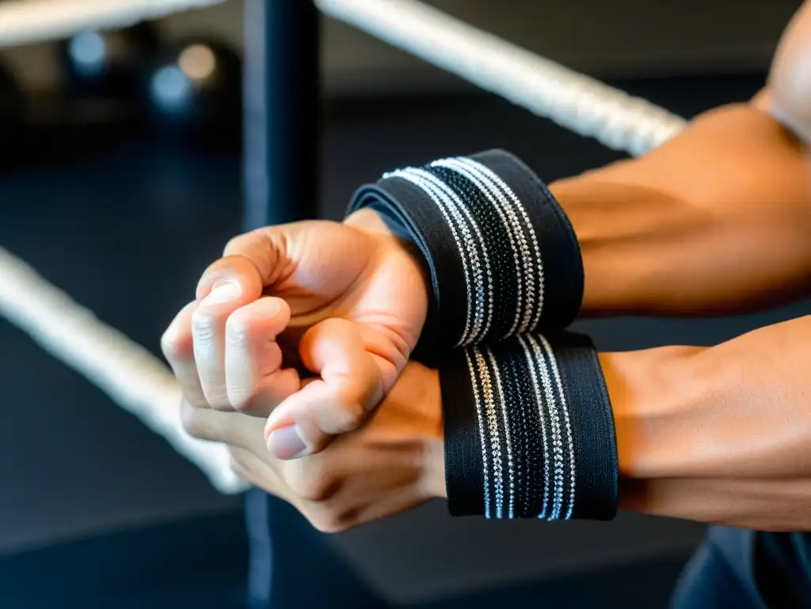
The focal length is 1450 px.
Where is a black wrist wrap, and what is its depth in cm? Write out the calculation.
Pixel: (485, 246)
Endpoints: (407, 168), (565, 326)
Span in pixels = √((565 − 407)² + (326 − 168)²) = 223 px
Real span ≈ 9.5 cm
Distance = focal length × real span / span in pixels = 1450 × 9.5 / 223 = 61.8 cm
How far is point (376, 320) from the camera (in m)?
0.585
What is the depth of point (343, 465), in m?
0.569
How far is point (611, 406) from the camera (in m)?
0.584
